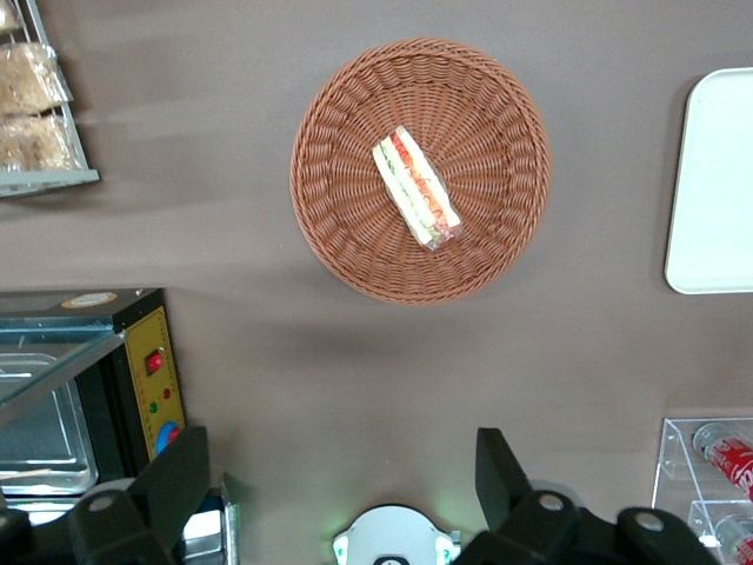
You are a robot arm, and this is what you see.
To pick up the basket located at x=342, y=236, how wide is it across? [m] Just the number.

0.294

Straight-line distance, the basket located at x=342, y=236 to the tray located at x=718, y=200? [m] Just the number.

0.468

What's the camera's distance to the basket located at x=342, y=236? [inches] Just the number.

22.7

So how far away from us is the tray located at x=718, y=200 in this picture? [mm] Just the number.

562

